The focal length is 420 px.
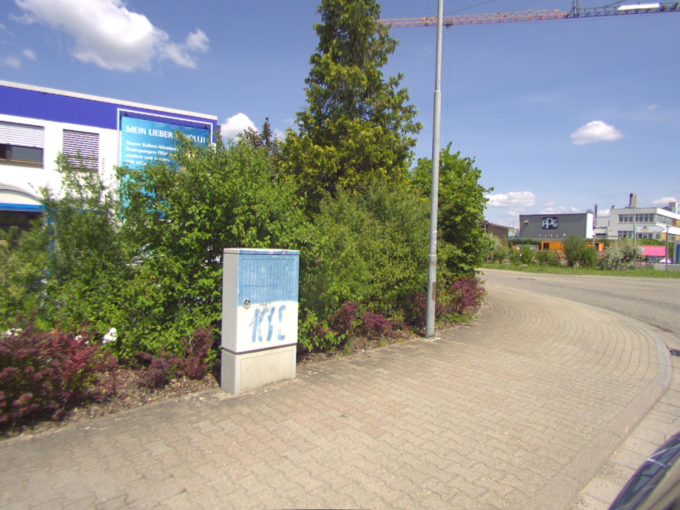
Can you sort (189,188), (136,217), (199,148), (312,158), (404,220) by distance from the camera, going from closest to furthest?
(199,148)
(189,188)
(136,217)
(404,220)
(312,158)

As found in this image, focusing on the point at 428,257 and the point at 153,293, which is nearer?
the point at 153,293

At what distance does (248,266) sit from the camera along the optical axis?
4092mm

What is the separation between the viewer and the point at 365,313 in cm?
689

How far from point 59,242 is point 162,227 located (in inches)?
89.9

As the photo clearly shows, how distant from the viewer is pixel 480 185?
34.3 ft

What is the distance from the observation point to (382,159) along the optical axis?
933cm

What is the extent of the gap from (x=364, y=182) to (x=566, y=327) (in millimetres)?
4360

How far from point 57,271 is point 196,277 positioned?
211 centimetres

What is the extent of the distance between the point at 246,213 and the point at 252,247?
55 cm

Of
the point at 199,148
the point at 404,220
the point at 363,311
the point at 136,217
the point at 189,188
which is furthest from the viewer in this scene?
the point at 404,220

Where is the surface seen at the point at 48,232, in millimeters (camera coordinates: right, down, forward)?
(-3809, -286, 5348)

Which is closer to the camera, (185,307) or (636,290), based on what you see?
(185,307)

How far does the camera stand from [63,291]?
5398 mm

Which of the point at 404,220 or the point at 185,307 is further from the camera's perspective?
the point at 404,220

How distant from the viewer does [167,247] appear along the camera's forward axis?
5327mm

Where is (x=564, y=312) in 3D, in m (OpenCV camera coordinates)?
(4.84, 1.19, 9.35)

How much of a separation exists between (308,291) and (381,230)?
6.03 ft

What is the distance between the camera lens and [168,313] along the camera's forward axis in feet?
16.7

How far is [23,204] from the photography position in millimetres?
11366

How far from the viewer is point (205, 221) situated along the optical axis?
16.4 feet

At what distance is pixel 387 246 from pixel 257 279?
3.48 m

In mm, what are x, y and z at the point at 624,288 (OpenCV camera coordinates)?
(9601, 1099, 14731)
